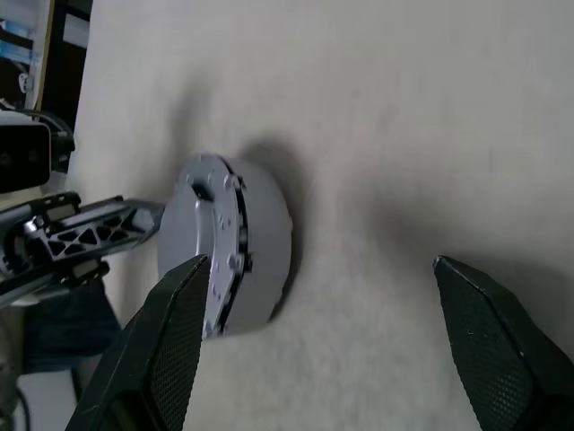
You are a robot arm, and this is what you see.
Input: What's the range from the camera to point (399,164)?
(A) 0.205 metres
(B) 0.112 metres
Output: B
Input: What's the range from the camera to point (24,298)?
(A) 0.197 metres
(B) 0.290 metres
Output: A
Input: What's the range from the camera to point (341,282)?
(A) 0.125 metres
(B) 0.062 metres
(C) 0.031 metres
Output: A
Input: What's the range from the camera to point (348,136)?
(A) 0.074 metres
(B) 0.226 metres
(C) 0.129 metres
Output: C
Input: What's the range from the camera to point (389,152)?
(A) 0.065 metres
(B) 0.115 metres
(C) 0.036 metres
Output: B
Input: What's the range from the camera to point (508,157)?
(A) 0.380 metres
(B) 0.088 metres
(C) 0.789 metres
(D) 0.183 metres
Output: B
